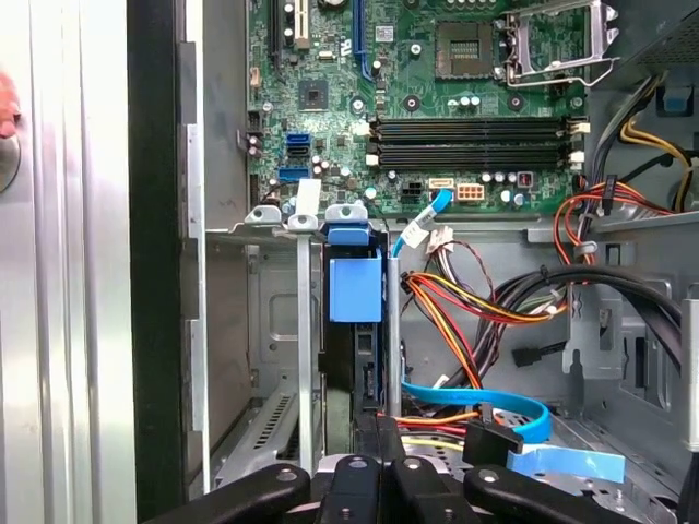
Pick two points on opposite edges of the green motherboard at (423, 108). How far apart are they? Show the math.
Physical size ~ 24.6 cm
Opposite edges: (248, 108), (585, 108)
Apparent size = 585 - 248 = 337 px
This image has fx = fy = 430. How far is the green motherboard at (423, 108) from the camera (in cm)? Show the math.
Depth = focal length * physical size / apparent size = 430 * 24.6 / 337 = 31.4 cm
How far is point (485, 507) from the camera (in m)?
0.101
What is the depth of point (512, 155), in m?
0.307
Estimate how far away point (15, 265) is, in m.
0.345
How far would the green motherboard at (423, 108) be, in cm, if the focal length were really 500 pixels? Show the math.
Depth = focal length * physical size / apparent size = 500 * 24.6 / 337 = 36.5 cm
